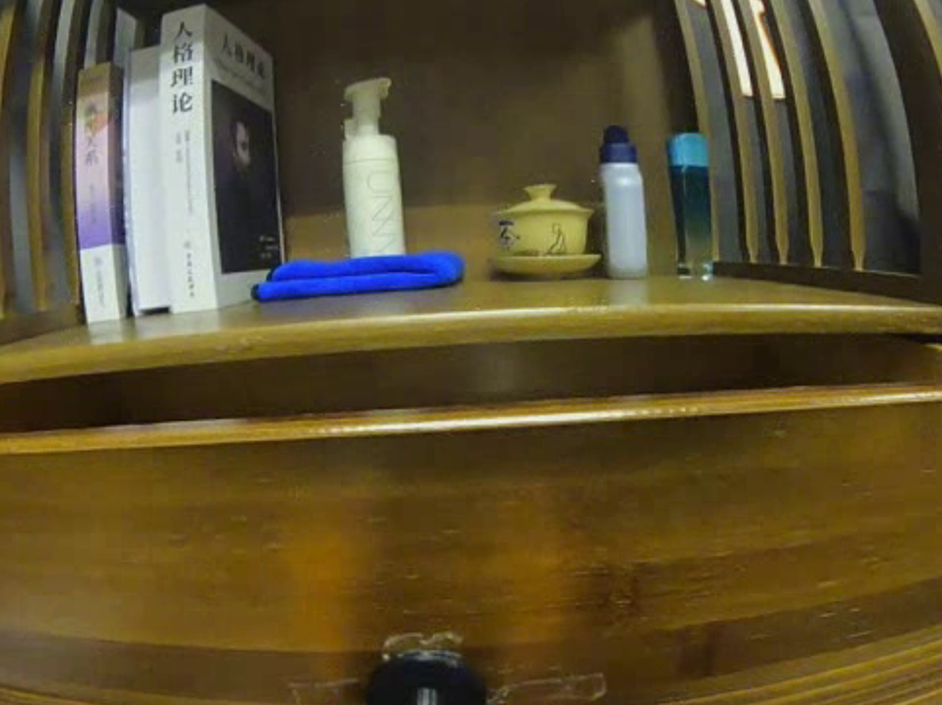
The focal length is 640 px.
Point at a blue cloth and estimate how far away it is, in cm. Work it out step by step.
Position in the image: (361, 279)
Edge pixels: (258, 282), (463, 267)
Size in the image = sqrt((463 - 258)^2 + (282 - 267)^2) = 206 px
Physical size: about 13.9 cm
Distance from the camera = focal length * physical size / size in the image = 640 * 13.9 / 206 = 43.2 cm
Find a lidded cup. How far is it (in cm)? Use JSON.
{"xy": [545, 232], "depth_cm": 43.1}
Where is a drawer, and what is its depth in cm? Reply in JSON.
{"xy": [443, 551], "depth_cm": 12.4}
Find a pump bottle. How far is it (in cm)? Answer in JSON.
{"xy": [373, 173], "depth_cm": 43.1}
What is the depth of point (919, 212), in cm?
22.4
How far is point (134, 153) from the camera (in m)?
0.364
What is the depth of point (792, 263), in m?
0.392
